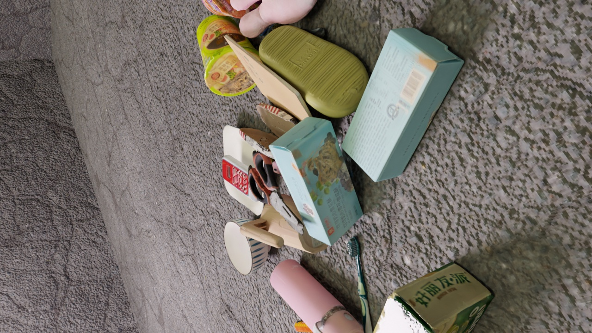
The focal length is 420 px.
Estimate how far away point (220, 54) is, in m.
0.72
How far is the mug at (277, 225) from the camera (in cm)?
69.5
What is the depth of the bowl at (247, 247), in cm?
88.5
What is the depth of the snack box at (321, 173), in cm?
59.2
